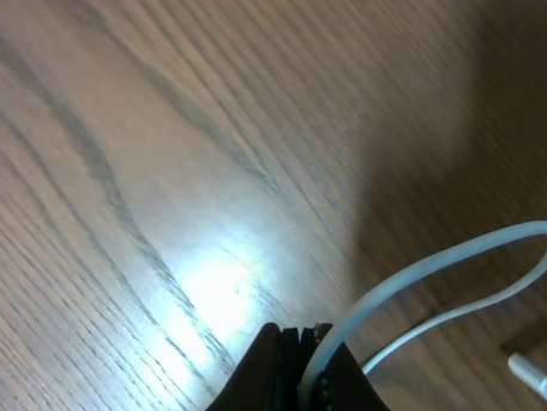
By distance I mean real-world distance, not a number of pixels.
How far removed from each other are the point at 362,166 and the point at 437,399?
109 mm

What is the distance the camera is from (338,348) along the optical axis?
0.077 m

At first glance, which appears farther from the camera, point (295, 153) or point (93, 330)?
point (93, 330)

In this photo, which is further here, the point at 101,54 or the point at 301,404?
the point at 101,54

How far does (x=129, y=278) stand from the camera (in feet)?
0.616

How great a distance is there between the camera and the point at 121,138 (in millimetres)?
183

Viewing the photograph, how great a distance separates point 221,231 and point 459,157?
0.356ft

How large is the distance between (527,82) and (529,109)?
11mm

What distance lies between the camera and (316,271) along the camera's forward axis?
6.75 inches

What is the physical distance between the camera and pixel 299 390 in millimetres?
74

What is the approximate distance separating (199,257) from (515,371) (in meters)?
0.148

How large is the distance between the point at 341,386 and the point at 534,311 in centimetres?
13.8

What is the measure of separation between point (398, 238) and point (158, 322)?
11.8cm

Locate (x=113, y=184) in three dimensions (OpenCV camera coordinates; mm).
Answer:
(-75, -10, 186)

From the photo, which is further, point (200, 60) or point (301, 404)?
point (200, 60)

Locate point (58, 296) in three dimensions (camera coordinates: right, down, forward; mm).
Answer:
(-105, 44, 195)

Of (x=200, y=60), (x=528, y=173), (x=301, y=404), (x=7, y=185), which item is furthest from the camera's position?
(x=7, y=185)

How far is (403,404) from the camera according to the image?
16.8cm

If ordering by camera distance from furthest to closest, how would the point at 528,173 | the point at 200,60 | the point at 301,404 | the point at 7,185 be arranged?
the point at 7,185
the point at 200,60
the point at 528,173
the point at 301,404

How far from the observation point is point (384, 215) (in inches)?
6.47

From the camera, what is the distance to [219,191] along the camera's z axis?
17.7cm

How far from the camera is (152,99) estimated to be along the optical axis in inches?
7.06

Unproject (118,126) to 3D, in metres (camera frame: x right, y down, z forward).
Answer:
(-0.071, -0.036, 0.183)
